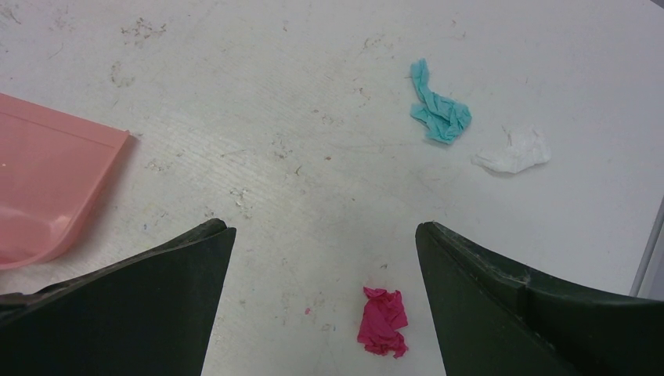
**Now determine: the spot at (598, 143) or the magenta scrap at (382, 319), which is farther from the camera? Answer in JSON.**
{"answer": "spot at (598, 143)"}

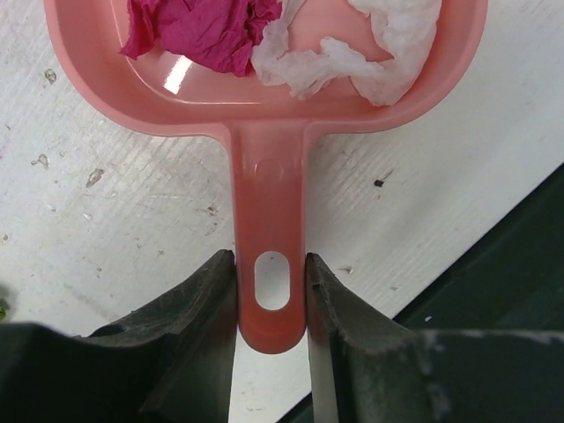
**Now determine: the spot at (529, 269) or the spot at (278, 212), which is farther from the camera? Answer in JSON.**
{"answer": "spot at (529, 269)"}

